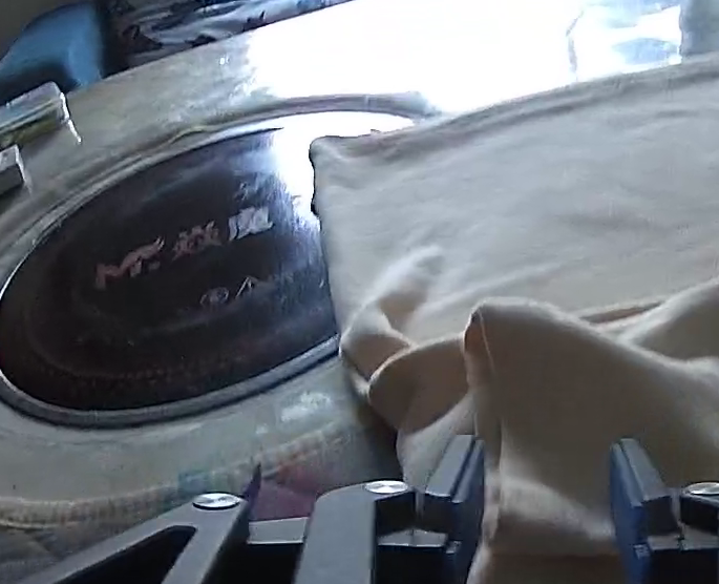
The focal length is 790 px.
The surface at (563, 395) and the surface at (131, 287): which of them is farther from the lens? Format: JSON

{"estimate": "surface at (131, 287)"}

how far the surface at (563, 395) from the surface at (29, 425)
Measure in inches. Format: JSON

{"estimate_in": 8.0}

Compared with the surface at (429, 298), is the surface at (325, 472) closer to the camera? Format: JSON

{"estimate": true}

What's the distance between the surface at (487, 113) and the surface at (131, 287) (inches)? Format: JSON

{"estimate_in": 7.5}

